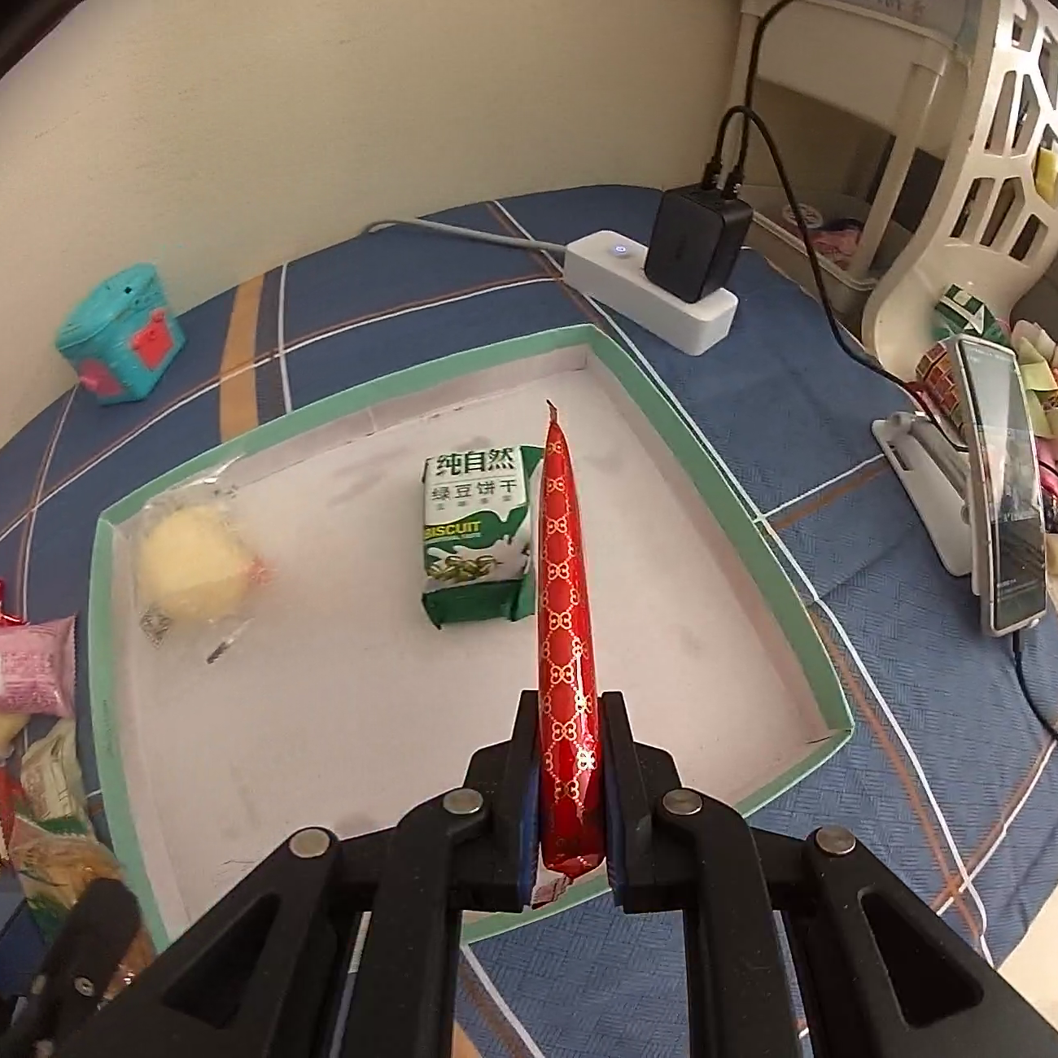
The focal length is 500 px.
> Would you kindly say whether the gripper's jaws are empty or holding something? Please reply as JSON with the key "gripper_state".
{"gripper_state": "holding something"}
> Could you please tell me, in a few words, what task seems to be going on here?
Sorting or moving packaged snacks with a gripper
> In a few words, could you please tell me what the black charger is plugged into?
The white power strip
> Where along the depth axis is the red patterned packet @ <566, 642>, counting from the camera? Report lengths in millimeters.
101 mm.
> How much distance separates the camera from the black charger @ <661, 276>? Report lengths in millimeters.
254 mm.
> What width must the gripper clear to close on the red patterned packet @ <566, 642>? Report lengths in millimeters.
11 mm.
